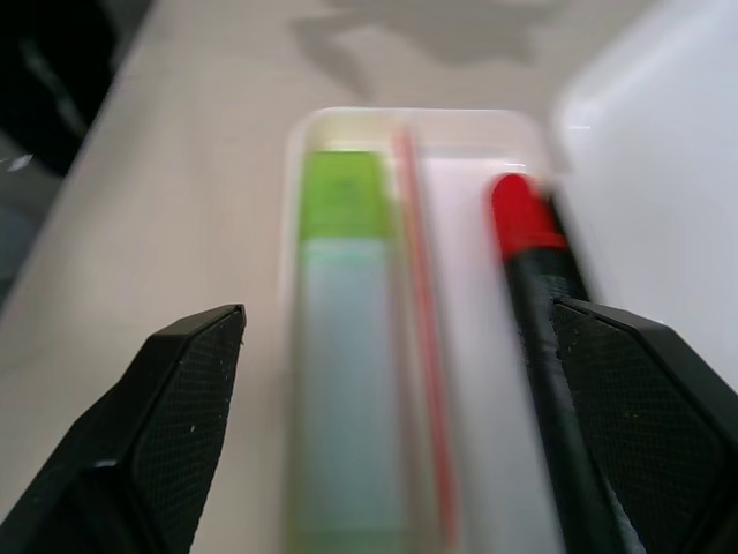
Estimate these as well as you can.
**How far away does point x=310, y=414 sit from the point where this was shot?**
I'd estimate 11.6 cm.

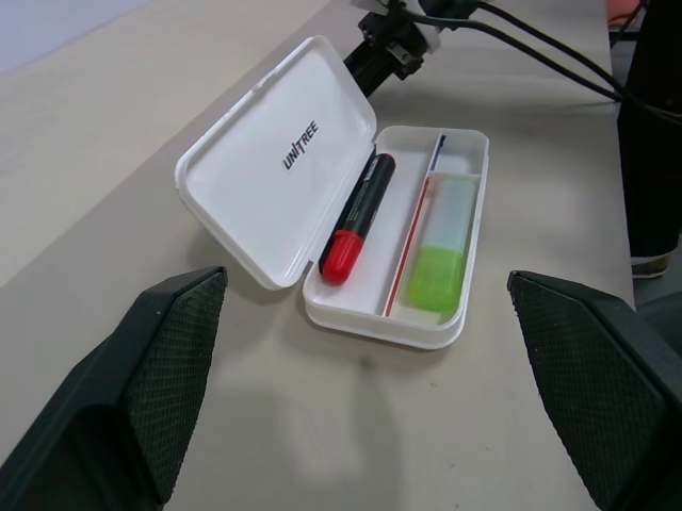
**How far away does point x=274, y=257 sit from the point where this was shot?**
I'd estimate 22.4 cm.

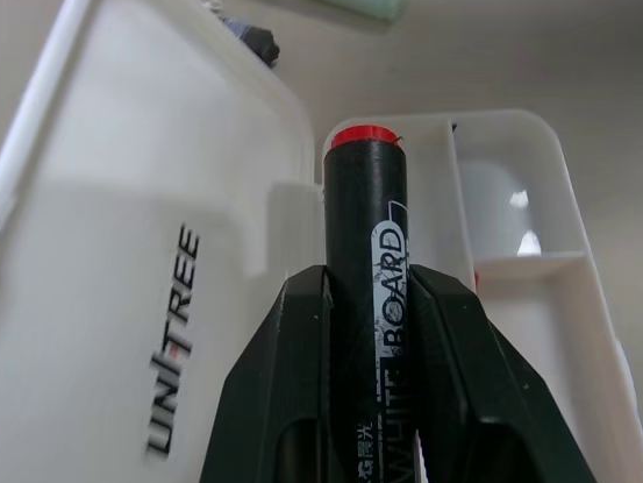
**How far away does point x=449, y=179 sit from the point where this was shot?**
I'd estimate 17.0 cm.

